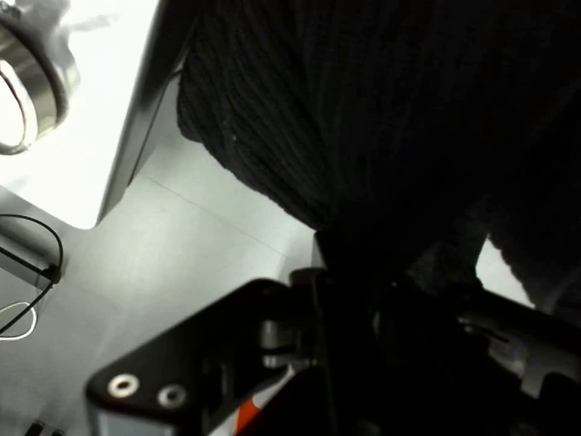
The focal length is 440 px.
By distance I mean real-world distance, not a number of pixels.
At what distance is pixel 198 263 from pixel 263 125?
1287 mm

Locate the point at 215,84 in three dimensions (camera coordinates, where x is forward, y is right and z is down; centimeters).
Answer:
(17.9, -3.1, -5.4)

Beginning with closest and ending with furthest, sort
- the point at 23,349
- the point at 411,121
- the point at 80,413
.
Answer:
the point at 80,413, the point at 411,121, the point at 23,349

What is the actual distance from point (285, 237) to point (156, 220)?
40.1 cm

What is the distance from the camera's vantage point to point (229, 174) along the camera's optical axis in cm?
124.5

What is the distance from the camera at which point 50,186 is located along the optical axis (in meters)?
0.199

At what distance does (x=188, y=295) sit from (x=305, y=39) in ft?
4.673

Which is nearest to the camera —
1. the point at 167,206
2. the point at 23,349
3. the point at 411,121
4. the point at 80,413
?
the point at 80,413

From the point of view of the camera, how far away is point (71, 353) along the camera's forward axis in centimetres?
169.2

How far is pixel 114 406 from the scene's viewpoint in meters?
0.078

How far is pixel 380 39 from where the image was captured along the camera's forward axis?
130 mm

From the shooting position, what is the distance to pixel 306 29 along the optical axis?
13.9cm

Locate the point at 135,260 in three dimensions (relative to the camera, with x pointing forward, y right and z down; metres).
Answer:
(1.430, -0.511, 0.139)

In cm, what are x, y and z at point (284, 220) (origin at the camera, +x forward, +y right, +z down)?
(130.7, -2.0, 0.6)

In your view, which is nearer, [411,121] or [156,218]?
[411,121]

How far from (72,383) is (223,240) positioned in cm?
102.2

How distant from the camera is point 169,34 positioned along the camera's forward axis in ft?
0.486

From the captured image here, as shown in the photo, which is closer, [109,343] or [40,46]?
[40,46]

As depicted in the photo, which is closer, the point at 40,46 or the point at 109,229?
the point at 40,46

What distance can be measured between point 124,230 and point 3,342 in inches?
33.26

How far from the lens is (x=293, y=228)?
1318 millimetres

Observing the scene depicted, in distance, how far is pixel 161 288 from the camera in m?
1.478

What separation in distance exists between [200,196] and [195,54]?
44.80 inches
